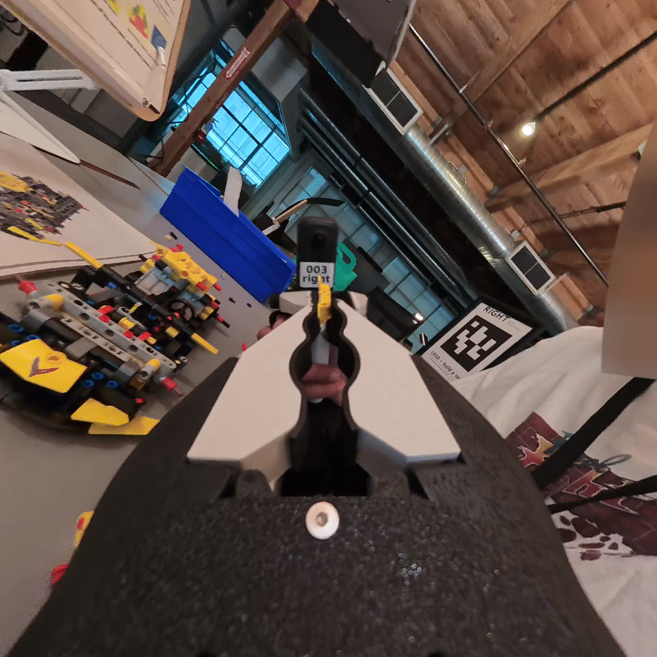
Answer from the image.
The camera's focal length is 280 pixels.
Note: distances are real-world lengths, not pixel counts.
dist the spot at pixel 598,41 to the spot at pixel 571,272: 2.62 m
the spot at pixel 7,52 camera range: 2.46 m
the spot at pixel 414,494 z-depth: 0.06 m
